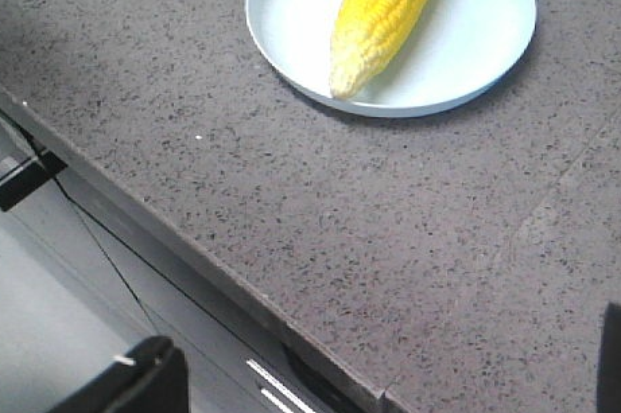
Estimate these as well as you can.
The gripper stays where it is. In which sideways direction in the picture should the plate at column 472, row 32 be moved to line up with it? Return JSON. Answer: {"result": "left"}
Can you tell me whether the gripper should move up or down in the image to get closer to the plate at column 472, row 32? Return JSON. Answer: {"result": "up"}
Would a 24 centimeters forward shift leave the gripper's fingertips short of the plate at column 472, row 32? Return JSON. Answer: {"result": true}
